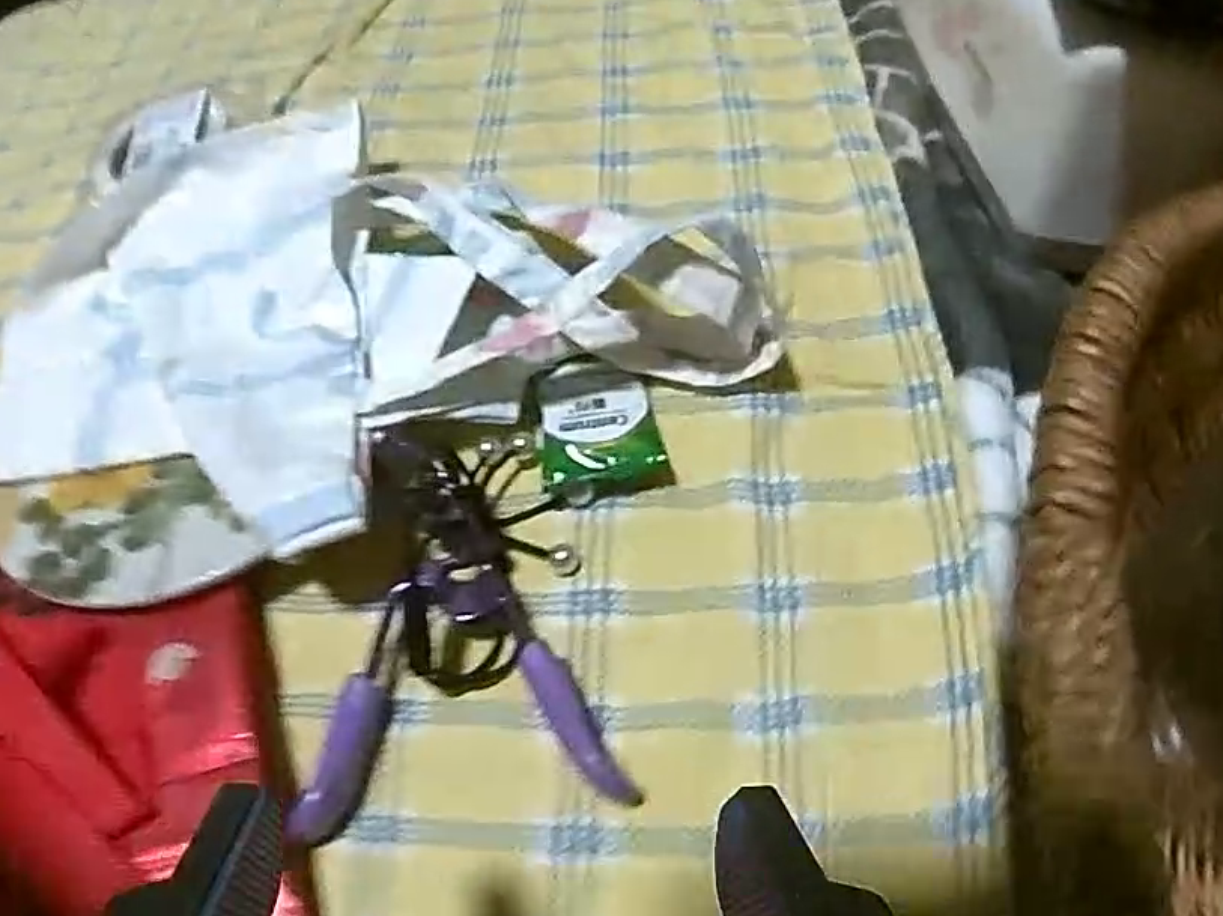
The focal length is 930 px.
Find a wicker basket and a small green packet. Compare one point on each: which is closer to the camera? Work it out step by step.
Wicker basket: at (1130, 855), depth ≈ 12.2 cm
Small green packet: at (603, 439), depth ≈ 25.8 cm
Depths: 12.2 < 25.8
Closer: wicker basket
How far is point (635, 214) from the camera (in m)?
0.31
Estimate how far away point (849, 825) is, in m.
0.20
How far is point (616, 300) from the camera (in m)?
0.24
